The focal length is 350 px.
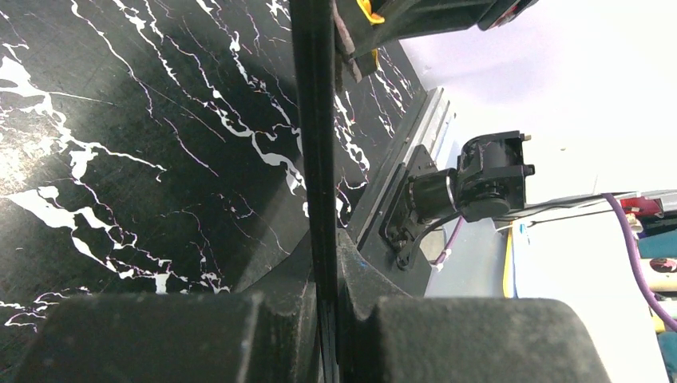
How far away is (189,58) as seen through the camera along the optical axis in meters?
0.262

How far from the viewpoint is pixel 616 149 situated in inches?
13.12

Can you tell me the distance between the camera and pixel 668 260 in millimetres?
2264

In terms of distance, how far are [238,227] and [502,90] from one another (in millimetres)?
568

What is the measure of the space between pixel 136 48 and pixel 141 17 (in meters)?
0.026

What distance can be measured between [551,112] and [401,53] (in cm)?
29.9

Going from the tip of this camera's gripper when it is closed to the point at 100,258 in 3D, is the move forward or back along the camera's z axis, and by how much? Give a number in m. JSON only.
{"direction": "forward", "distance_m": 0.041}

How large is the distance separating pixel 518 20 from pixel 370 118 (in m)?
0.312

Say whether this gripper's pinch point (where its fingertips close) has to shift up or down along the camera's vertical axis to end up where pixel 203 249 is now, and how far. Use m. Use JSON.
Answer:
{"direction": "down", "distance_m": 0.020}

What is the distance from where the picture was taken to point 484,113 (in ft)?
2.192

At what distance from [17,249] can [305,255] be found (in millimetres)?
157

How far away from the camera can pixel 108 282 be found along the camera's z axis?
0.191 meters

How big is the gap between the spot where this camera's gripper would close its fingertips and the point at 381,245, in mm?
259

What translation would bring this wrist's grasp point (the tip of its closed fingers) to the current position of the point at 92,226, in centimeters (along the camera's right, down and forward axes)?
(-13.2, 0.0, 4.2)

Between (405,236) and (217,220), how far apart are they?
0.822ft

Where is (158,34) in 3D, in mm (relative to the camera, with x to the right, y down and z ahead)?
(-125, -116, 246)

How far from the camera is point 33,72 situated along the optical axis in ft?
0.611

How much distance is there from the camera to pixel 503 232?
2.497 feet

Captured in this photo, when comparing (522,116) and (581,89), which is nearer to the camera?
(581,89)

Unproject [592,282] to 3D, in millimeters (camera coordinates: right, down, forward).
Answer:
(1721, 581, 2250)

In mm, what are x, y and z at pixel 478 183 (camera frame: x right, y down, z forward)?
(159, -12, 374)

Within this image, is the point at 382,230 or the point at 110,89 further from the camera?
the point at 382,230

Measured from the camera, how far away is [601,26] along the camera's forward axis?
0.507m

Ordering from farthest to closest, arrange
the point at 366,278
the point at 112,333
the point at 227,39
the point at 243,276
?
the point at 227,39 > the point at 243,276 > the point at 366,278 > the point at 112,333

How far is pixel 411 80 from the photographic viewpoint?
57.6 centimetres

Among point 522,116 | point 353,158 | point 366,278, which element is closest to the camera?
point 366,278
